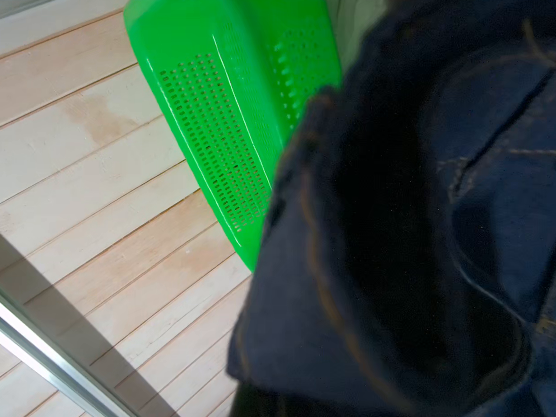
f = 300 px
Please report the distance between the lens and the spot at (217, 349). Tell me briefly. The camera sees the spot at (217, 349) at a depth of 23.8in.
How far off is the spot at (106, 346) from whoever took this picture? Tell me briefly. The spot at (106, 346) sits 18.5in from the camera.
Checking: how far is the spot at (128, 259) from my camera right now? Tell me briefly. Measured from the camera, the spot at (128, 259) is 17.4in away.
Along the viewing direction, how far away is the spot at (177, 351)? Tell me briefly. In camera coordinates, the spot at (177, 351) has a depth of 21.6in.
